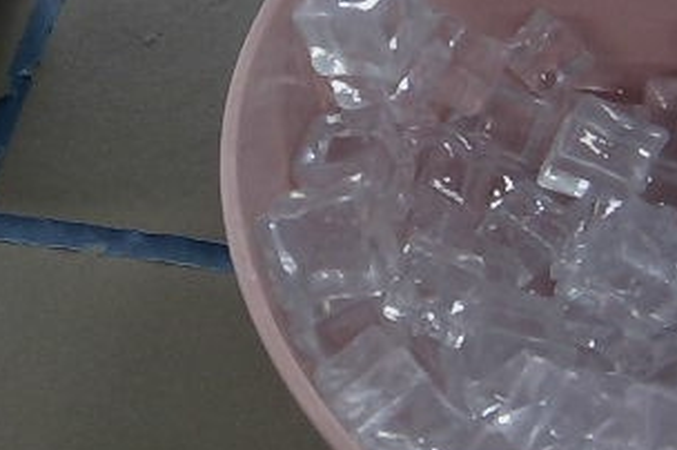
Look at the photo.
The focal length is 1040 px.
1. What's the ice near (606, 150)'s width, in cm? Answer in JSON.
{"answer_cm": 2.5}
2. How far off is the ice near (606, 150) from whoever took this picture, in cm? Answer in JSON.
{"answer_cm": 26.5}
